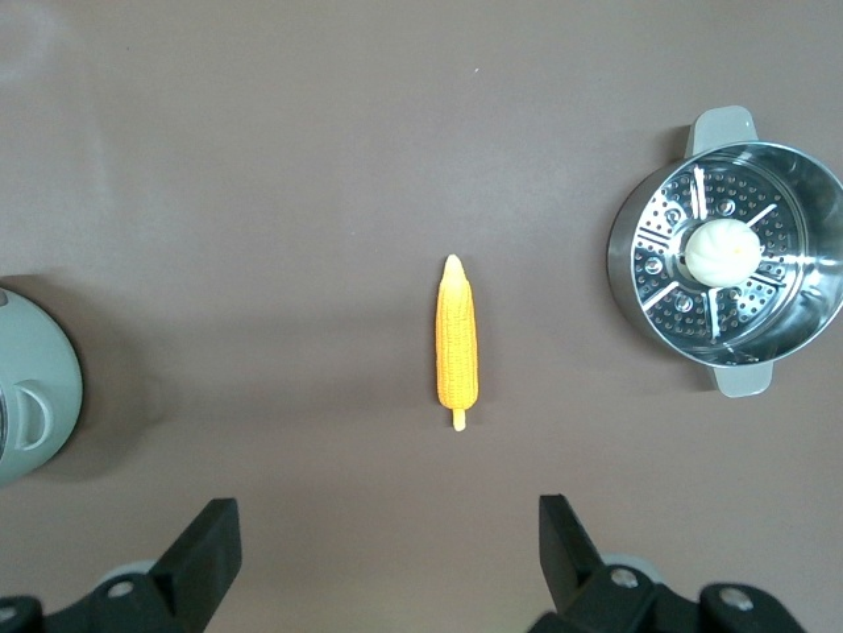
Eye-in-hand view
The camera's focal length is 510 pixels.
[request] Is the corn at pixel column 455, row 306 left or right of the gripper, and by how much (inches)? Use a full sentence.
[reply] Measured sideways from the fingers, the position of the corn at pixel column 455, row 306 is 2.0 inches to the right.
[request] After a 8 inches push forward along its pointing axis, is the end effector still shy of the corn at pixel column 455, row 306? (yes/no)
[reply] Yes.
[request] How far should the fingers shift up or down, in the wrist frame, to be in line with the corn at pixel column 455, row 306 (inches)? Use a full sentence.
[reply] In the wrist camera image, the vertical offset of the corn at pixel column 455, row 306 from the gripper's pointing line is 0.9 inches up.
